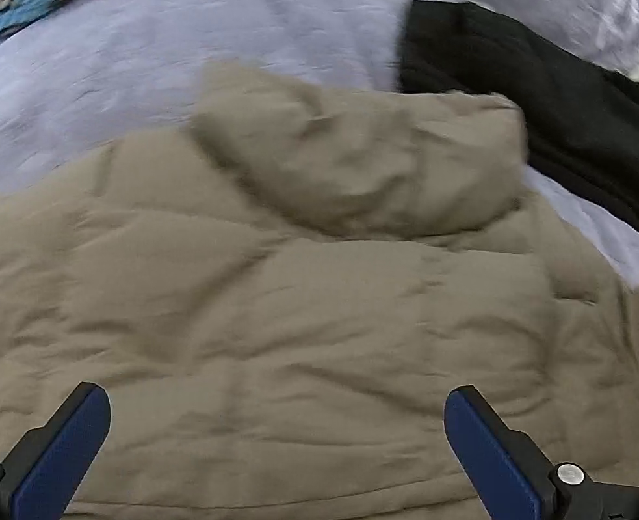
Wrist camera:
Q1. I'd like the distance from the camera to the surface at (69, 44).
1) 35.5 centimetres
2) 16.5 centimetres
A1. 1

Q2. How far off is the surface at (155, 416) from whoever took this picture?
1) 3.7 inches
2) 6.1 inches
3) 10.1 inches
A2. 2

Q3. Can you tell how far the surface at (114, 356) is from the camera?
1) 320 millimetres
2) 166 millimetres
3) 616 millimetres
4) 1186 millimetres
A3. 2

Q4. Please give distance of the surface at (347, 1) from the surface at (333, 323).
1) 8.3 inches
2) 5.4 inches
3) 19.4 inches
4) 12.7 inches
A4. 3

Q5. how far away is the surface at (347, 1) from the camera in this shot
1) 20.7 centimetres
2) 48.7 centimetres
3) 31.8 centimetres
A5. 2

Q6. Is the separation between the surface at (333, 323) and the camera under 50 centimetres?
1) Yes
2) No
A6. 1

